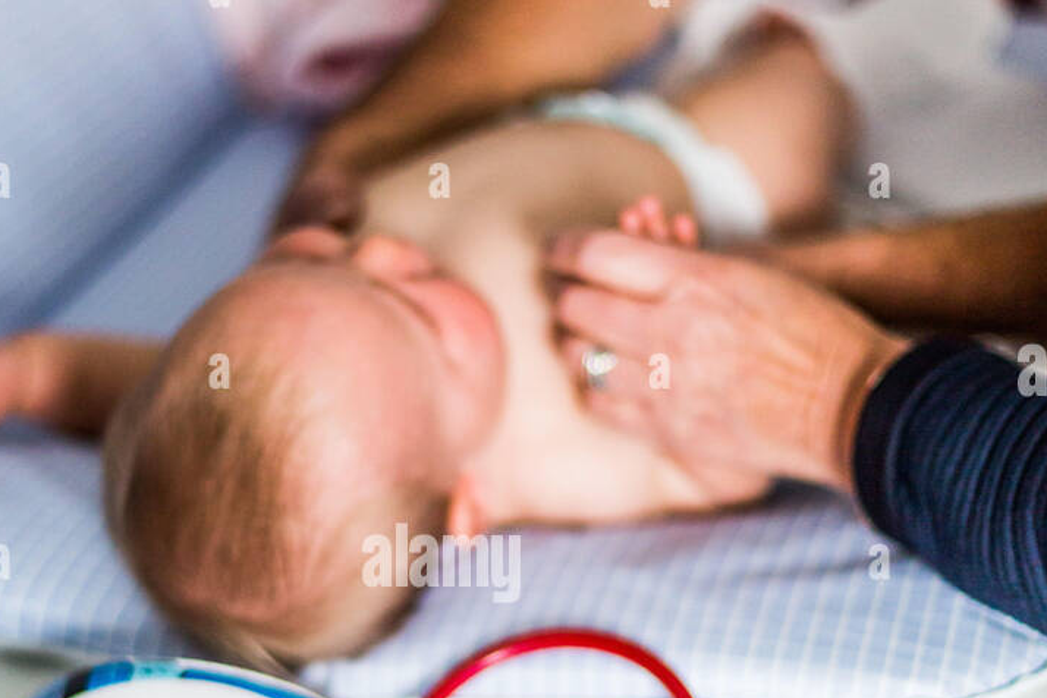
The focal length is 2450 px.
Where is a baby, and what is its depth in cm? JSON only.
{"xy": [401, 364], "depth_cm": 122.9}
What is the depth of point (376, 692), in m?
1.167
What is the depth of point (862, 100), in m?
1.666
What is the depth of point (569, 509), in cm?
133.9
